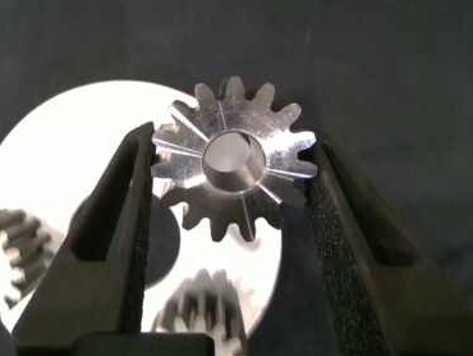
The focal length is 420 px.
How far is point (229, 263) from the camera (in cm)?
17.8
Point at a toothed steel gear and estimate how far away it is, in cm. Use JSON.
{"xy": [230, 146], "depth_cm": 10.5}
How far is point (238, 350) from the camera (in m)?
0.16
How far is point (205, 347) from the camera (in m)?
0.06
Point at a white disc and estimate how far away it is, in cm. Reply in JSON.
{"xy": [56, 150], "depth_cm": 18.3}
